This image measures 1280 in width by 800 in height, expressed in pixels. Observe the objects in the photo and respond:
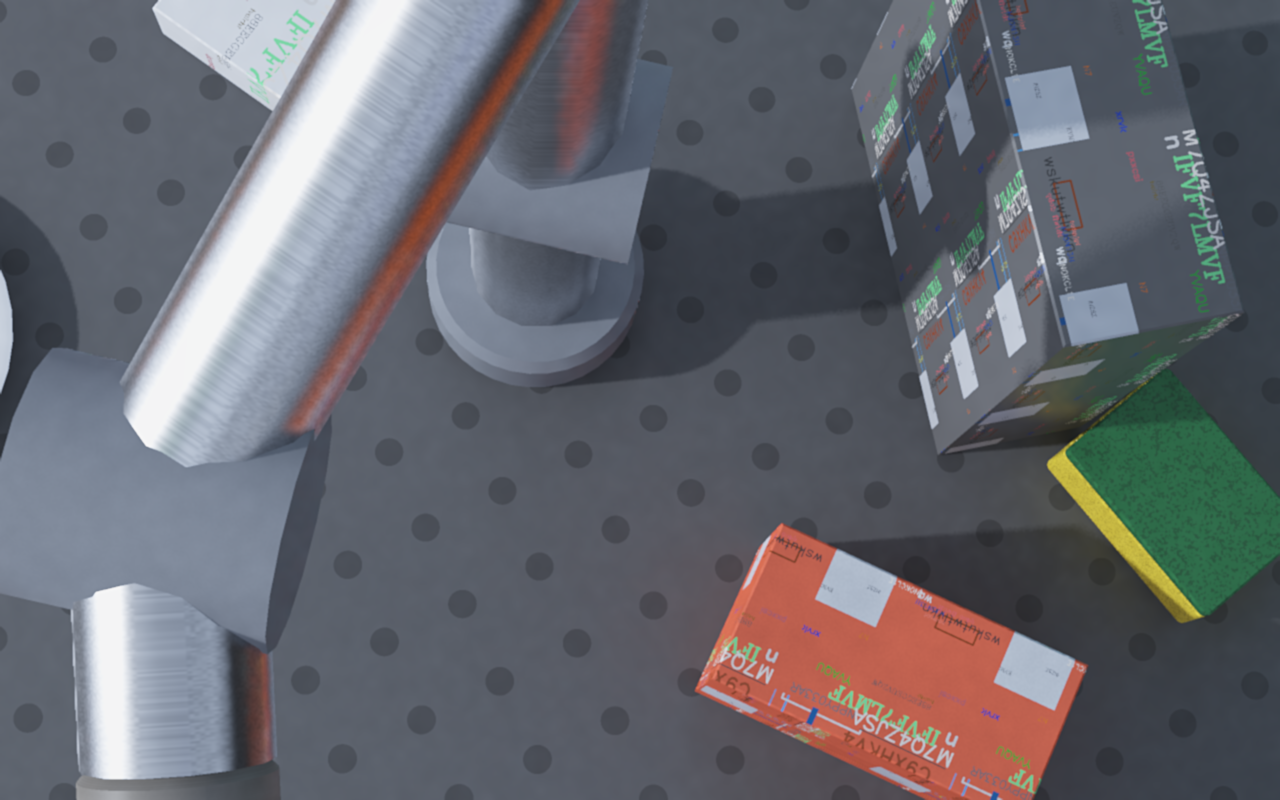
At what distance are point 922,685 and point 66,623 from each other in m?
0.342

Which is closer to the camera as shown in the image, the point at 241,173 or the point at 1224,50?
the point at 241,173

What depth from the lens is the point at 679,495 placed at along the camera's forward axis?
89.7 cm

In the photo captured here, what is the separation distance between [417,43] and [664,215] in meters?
0.414

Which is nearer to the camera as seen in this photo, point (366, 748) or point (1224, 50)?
point (366, 748)

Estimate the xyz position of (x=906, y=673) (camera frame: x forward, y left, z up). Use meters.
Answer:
(0.814, -0.100, -0.103)

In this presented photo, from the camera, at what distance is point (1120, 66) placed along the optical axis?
2.377 ft

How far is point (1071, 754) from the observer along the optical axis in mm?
886

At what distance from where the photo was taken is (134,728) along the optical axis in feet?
1.803

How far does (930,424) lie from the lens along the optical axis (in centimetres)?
90.9

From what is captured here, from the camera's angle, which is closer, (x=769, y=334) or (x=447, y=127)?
(x=447, y=127)

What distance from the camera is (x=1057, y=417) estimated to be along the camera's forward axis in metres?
0.869

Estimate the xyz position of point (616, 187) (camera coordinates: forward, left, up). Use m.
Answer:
(0.689, 0.007, 0.068)

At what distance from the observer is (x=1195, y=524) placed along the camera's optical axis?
2.859 feet

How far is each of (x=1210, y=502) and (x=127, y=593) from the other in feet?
1.590

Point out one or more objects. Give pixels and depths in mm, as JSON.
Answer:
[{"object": "sponge", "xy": [1173, 497], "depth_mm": 873}]

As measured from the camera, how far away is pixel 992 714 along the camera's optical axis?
81.3 cm

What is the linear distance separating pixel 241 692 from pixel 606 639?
33.6 cm
